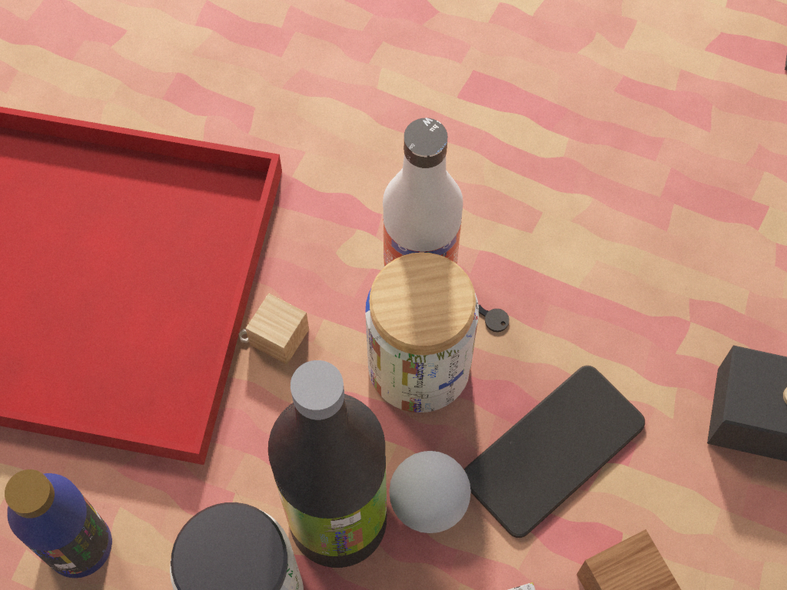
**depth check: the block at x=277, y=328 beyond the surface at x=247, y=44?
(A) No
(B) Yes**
A

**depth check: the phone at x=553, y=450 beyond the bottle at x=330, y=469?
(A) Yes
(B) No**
A

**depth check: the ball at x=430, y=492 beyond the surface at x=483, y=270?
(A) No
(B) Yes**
A

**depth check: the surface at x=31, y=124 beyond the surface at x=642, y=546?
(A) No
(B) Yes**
B

